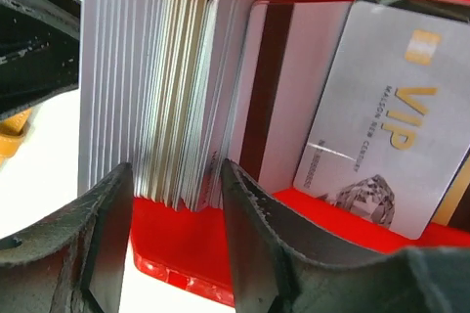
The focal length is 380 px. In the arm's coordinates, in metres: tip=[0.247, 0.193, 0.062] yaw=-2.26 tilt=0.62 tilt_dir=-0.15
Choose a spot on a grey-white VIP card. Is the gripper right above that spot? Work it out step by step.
Grey-white VIP card: pixel (392, 135)
Where the gripper would land: (177, 169)
Error right in the picture ≈ 0.077 m
Error up in the picture ≈ 0.015 m
Picture right, in the arm's axes = (cos(yaw), sin(yaw)) = (cos(-2.26), sin(-2.26)) = (-0.636, -0.772)
Picture up, in the arm's axes = (-sin(yaw), cos(yaw)) = (0.772, -0.636)
Move = error right × picture right + error up × picture up = 0.077 × (-0.636, -0.772) + 0.015 × (0.772, -0.636) = (-0.037, -0.069) m
New position = tip + move = (0.247, 0.193) + (-0.037, -0.069) = (0.210, 0.124) m
Distance to move = √((-0.037)² + (-0.069)²) = 0.078 m
Lined up (within 0.02 m)? 0.078 ≥ 0.02, so no
